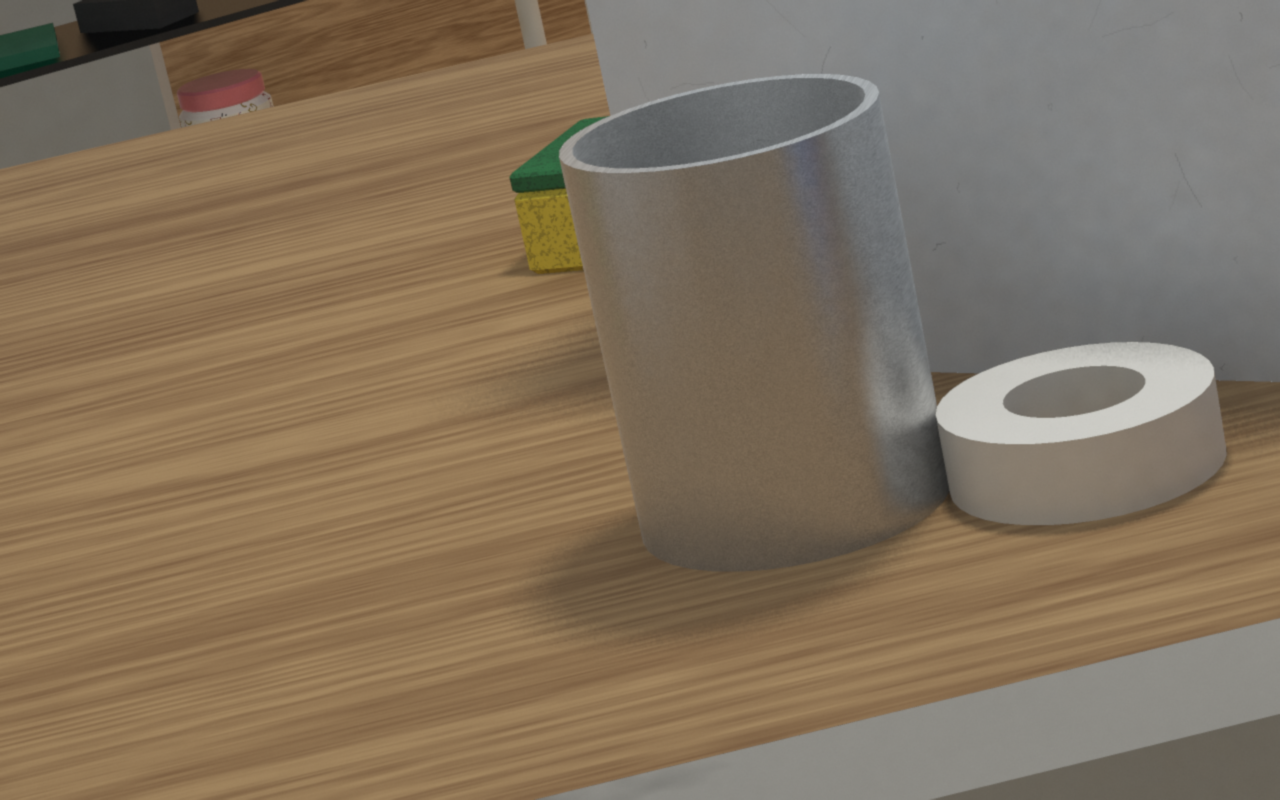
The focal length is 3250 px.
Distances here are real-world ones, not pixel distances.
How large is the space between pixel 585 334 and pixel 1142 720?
2.027 ft

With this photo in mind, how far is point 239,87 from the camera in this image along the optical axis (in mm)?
2378

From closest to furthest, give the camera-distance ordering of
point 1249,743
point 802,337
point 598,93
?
point 1249,743
point 802,337
point 598,93

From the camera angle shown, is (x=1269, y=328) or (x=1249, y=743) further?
(x=1269, y=328)

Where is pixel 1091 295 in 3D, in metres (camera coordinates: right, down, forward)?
(0.108, -0.025, 0.780)

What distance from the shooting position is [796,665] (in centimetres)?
65.9

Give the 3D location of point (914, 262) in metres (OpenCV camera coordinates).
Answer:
(0.068, -0.034, 0.807)

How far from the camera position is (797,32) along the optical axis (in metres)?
0.801

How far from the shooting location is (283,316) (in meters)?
0.990

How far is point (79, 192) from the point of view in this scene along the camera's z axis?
121.2cm

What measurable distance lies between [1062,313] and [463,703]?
0.645ft

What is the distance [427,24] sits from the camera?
329.3 cm

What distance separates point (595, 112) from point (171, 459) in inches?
13.01

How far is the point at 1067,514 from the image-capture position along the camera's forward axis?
0.701 metres

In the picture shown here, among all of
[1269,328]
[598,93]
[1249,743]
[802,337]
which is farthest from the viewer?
[598,93]

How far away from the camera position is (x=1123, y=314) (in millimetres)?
777

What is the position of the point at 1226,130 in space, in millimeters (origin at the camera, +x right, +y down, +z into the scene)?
(134, -62, 742)

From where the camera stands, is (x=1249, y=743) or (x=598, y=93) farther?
(x=598, y=93)

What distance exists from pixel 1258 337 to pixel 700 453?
143mm

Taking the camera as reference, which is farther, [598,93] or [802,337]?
[598,93]

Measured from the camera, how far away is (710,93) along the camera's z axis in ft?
2.453

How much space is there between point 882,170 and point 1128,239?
3.51 inches

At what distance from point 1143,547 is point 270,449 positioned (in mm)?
277
